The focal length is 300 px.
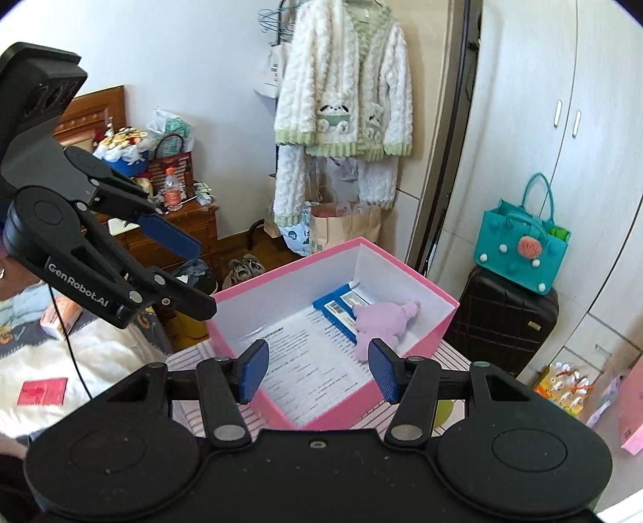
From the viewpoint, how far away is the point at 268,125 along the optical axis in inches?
54.86

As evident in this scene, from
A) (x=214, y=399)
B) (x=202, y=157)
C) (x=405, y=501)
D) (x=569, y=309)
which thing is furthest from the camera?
(x=202, y=157)

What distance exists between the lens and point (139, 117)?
979mm

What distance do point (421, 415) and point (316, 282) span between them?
1.323 feet

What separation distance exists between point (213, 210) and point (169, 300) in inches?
40.85

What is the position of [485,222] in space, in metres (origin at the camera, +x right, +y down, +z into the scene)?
(0.505, -0.169, 0.792)

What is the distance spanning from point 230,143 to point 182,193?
1.425ft

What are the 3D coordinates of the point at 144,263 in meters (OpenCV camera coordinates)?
(-0.673, -0.059, 1.033)

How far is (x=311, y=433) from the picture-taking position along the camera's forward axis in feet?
0.200

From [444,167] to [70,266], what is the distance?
90.1cm

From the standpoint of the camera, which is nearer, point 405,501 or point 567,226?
point 405,501

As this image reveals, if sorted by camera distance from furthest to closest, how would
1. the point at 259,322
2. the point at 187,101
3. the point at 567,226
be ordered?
the point at 187,101
the point at 567,226
the point at 259,322

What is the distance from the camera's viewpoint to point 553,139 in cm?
64.4

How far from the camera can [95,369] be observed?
558 millimetres

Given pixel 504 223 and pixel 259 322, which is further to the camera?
pixel 504 223

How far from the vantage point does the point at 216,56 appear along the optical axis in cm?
101.4

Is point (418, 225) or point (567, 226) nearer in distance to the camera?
point (567, 226)

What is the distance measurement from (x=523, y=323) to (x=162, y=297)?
0.971 metres

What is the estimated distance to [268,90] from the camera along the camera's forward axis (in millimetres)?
1196

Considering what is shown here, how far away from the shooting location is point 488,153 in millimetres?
834

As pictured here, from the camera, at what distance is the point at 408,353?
0.317 metres

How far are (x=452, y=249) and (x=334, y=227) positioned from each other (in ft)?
1.579

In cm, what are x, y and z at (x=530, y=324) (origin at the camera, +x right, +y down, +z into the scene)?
(66.5, 14.3, 75.6)
